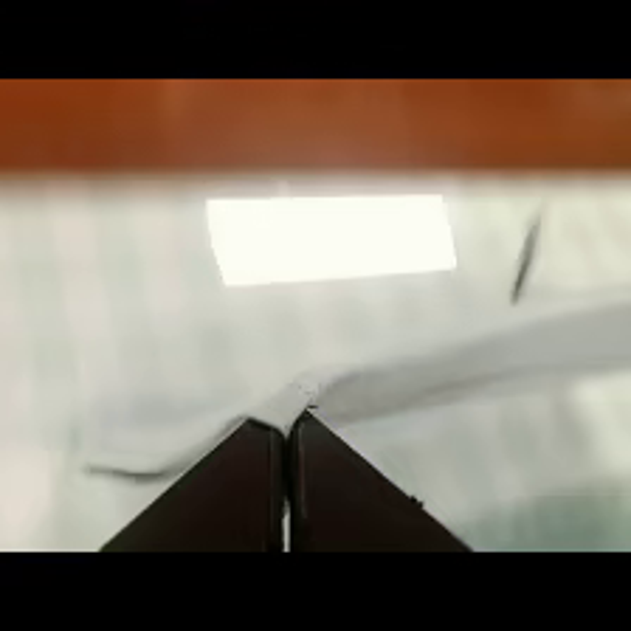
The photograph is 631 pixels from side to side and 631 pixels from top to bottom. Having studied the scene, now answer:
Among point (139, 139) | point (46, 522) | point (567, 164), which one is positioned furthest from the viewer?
point (567, 164)

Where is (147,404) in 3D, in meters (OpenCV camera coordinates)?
(-0.133, 0.071, 0.615)

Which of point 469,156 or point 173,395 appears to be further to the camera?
point 469,156

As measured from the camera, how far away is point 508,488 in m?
0.684

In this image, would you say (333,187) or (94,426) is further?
(333,187)

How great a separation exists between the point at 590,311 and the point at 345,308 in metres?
0.327

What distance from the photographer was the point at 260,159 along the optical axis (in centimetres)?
79.2

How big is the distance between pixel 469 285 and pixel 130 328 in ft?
1.287

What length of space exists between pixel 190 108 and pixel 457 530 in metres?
0.500

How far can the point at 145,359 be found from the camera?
2.079 ft

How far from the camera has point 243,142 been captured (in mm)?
762

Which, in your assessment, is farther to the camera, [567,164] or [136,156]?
[567,164]

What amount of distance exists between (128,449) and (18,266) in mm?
207

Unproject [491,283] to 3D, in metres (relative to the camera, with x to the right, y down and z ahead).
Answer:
(0.235, -0.051, 0.806)

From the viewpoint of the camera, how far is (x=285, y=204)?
781 millimetres

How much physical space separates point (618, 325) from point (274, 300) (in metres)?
0.441

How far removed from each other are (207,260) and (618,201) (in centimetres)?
61.3

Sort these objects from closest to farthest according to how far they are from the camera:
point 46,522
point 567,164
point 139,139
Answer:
point 46,522
point 139,139
point 567,164

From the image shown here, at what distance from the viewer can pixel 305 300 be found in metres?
0.721

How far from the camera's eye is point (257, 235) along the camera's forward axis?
29.32 inches

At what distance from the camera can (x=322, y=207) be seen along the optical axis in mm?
795

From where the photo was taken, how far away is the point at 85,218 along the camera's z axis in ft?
2.258

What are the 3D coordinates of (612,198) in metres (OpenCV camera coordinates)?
(0.450, -0.181, 0.956)
